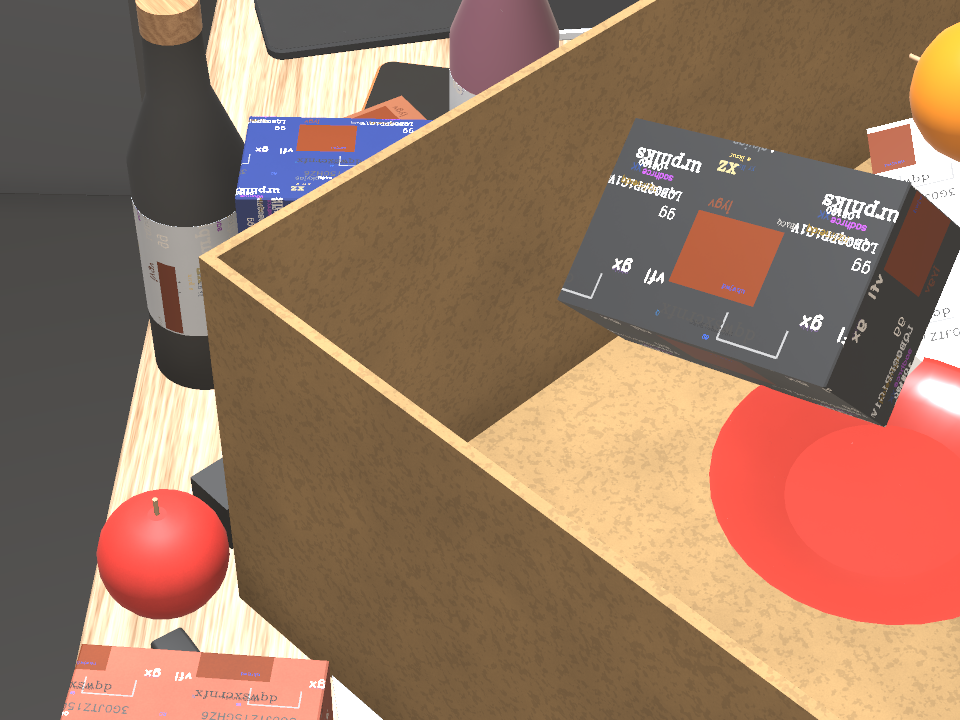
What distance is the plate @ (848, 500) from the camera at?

about 0.866 m

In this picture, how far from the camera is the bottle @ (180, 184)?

about 0.956 m

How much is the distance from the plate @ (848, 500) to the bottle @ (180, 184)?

about 0.357 m

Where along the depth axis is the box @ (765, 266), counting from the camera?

about 0.847 m

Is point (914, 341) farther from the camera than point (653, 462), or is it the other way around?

point (653, 462)

